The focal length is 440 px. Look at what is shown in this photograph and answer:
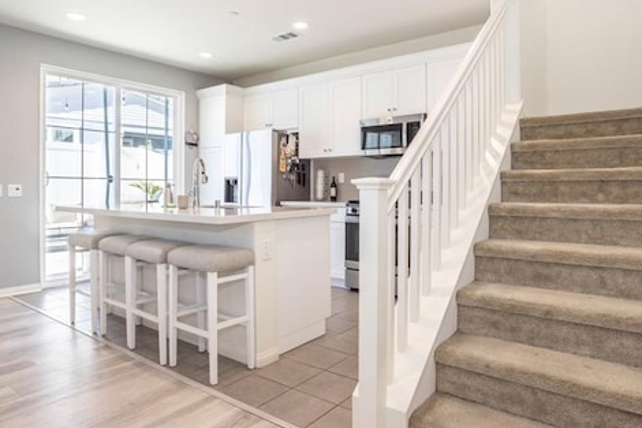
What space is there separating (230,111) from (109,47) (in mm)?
1587

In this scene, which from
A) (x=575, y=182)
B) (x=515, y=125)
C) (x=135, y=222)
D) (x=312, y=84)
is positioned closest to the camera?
(x=575, y=182)

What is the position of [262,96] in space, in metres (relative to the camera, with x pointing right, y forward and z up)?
(-0.77, 5.73, 1.56)

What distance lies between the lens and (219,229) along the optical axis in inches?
110

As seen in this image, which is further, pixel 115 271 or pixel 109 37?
pixel 109 37

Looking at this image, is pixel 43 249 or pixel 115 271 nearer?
pixel 115 271

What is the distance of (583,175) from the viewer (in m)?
2.26

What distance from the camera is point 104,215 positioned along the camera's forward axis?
3.37m

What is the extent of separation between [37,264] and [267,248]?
3233 mm

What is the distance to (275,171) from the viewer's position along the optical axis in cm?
517

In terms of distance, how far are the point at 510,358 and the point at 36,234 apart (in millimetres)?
4620

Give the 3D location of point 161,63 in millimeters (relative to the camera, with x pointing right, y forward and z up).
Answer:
(-2060, 5545, 1948)

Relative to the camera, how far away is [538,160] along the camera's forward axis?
2.63 metres

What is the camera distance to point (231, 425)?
2.01 m

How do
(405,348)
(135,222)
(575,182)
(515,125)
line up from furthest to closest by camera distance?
1. (135,222)
2. (515,125)
3. (575,182)
4. (405,348)

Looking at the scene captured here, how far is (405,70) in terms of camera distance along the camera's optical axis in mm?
4464

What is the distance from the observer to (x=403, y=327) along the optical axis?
69.1 inches

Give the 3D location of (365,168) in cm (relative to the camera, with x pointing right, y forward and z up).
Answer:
(53, 524, 55)

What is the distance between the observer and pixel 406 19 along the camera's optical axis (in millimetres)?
4216

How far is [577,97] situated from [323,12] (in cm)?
234

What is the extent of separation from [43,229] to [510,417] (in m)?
4.66

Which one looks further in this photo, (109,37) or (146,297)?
(109,37)

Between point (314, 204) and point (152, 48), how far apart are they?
8.53 ft
